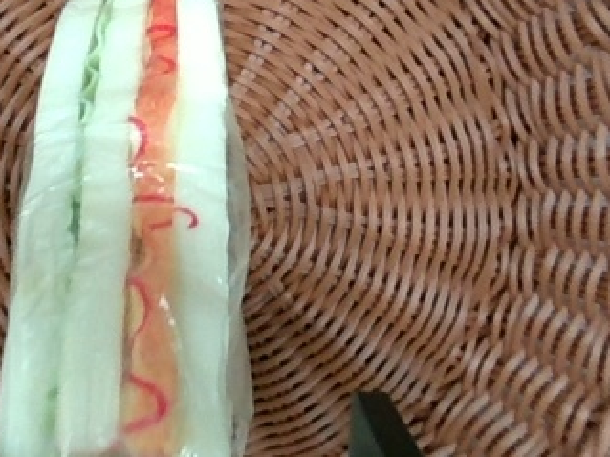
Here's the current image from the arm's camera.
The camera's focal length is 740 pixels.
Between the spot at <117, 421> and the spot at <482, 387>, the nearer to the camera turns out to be the spot at <117, 421>.
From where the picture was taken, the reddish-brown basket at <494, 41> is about 25 cm away.
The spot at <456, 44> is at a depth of 25 cm.
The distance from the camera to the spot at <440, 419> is 27 cm.
